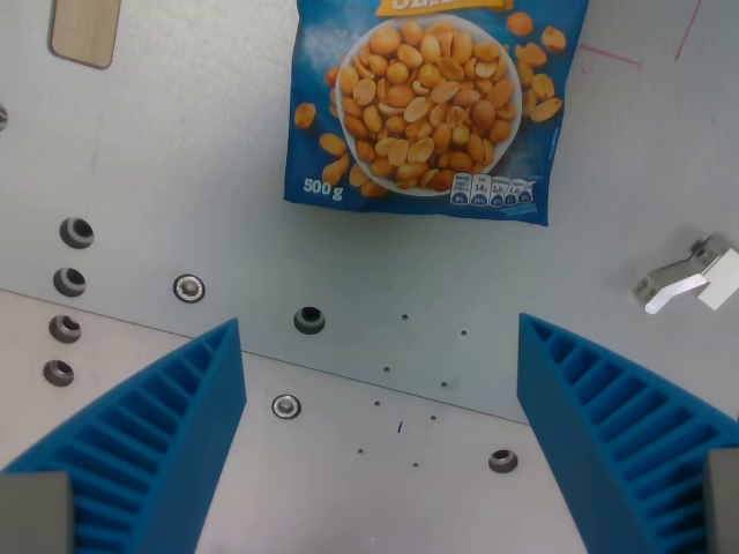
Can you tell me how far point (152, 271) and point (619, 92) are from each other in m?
0.266

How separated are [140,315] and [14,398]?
0.099 m

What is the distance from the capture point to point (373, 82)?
0.327 meters

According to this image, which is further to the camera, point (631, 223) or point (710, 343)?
point (710, 343)

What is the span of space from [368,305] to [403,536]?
0.552ft

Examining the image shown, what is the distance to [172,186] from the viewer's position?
0.375 meters

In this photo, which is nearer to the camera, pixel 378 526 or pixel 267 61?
pixel 267 61

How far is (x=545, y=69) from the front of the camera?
312mm

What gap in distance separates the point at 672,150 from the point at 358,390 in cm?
21.9

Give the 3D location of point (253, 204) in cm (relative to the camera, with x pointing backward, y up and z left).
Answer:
(-37.9, 4.8, 6.4)

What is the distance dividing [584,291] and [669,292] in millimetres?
44

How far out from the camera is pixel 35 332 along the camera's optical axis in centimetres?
40.9

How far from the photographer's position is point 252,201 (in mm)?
379

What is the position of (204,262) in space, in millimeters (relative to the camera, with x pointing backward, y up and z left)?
(-393, 17, 93)

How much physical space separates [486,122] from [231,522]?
0.304 meters

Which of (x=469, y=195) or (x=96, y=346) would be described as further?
(x=96, y=346)

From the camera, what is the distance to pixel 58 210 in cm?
38.1

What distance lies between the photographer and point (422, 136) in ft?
1.115

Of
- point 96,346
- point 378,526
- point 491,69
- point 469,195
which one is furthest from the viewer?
point 378,526

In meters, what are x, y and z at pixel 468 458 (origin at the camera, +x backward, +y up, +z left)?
(-0.444, -0.105, -0.061)

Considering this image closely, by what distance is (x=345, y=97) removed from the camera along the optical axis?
1.101 feet

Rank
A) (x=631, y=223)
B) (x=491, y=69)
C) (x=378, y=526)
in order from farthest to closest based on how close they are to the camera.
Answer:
(x=378, y=526) > (x=631, y=223) > (x=491, y=69)

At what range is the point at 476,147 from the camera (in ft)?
1.116
